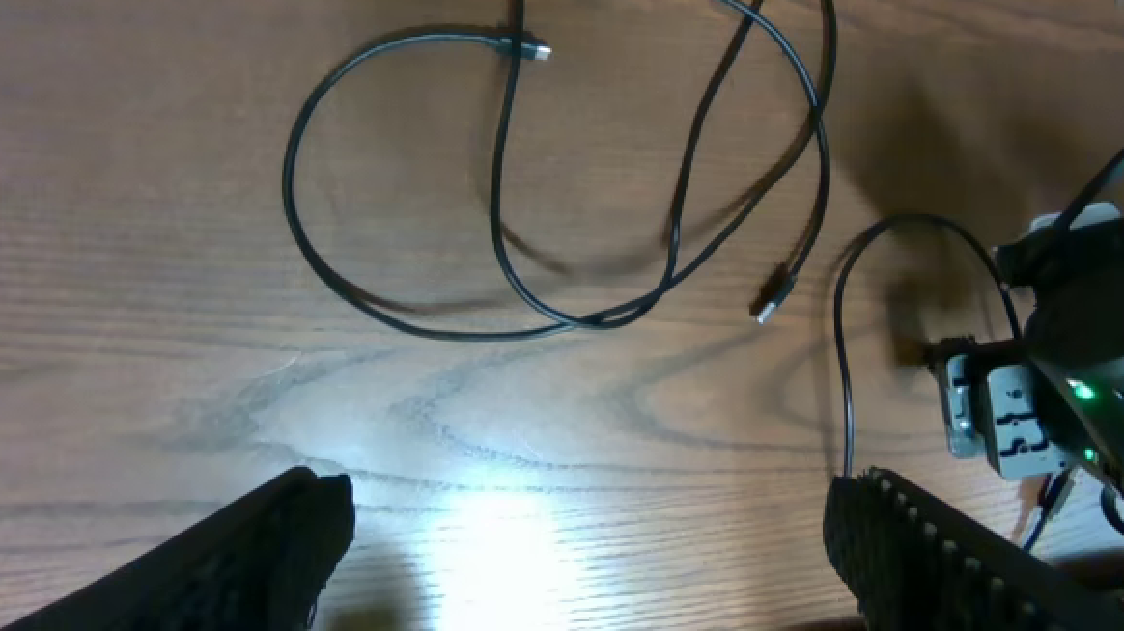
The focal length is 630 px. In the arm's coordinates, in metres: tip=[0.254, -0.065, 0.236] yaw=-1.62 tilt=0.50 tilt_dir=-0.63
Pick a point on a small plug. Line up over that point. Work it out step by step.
Small plug: at (779, 284)
Spot straight below the gripper: (458, 327)
Error right in the picture ≈ 0.190 m
Error up in the picture ≈ 0.021 m
Picture right, in the arm's axes = (cos(yaw), sin(yaw)) = (cos(-1.62), sin(-1.62)) = (-0.049, -0.999)
Picture up, in the arm's axes = (-sin(yaw), cos(yaw)) = (0.999, -0.049)
Move = error right × picture right + error up × picture up = 0.190 × (-0.049, -0.999) + 0.021 × (0.999, -0.049) = (0.012, -0.191) m
New position = tip + move = (0.254, -0.065) + (0.012, -0.191) = (0.266, -0.256) m
Distance to move = √(0.012² + (-0.191)²) = 0.191 m
Already lined up (within 0.02 m)? 0.191 ≥ 0.02, so no
